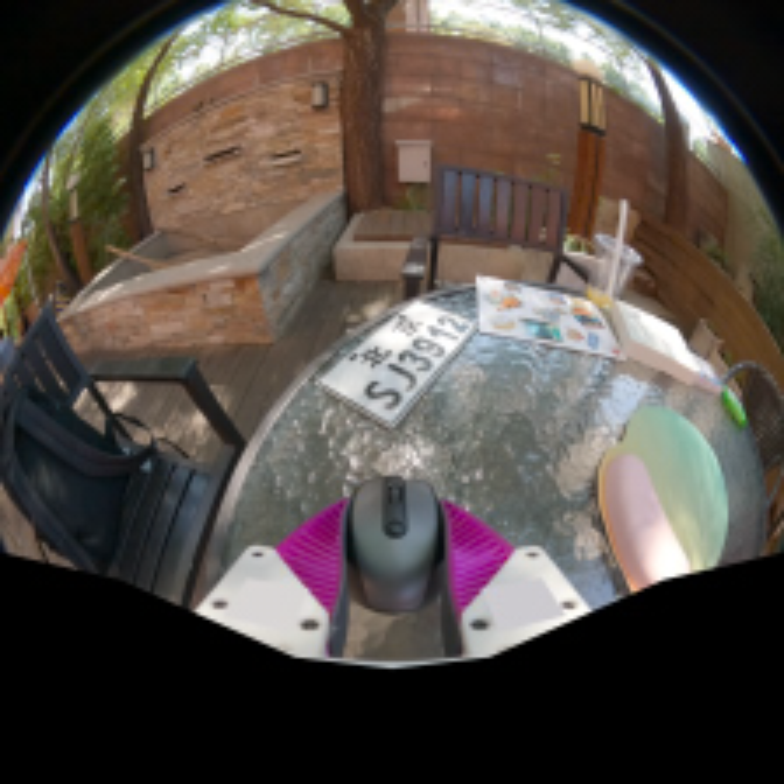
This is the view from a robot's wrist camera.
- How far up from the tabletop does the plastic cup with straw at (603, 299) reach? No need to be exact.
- 17 centimetres
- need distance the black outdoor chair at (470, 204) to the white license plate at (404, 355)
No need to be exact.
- 85 centimetres
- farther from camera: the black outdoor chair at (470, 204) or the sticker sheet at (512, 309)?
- the black outdoor chair
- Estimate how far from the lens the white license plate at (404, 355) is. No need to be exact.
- 31 centimetres
